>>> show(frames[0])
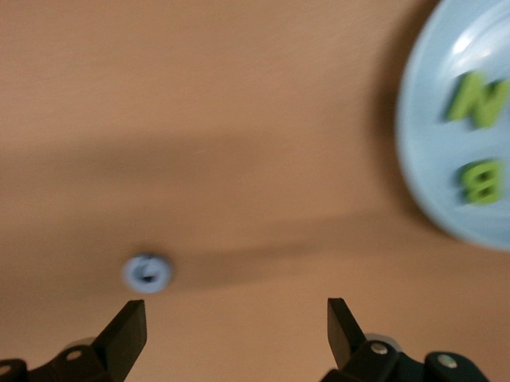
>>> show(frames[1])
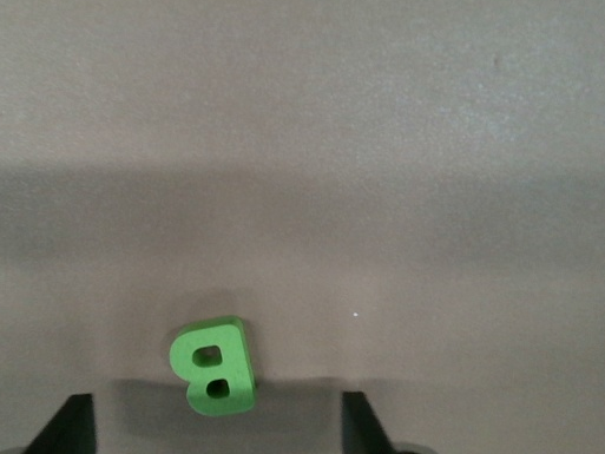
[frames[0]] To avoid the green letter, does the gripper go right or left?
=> left
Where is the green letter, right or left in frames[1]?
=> left
